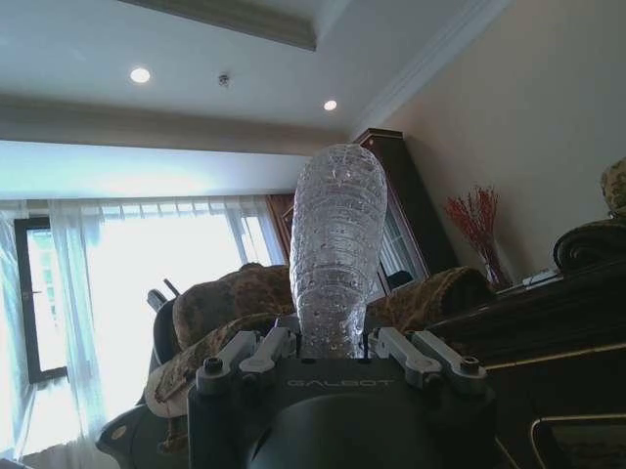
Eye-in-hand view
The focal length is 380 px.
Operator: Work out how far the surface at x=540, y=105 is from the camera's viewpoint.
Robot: 2.49 m
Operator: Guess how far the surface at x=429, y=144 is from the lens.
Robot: 3.19 m
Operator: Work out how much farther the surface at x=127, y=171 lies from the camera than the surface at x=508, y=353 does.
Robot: 2.46 m
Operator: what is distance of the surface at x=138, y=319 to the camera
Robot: 3.23 m
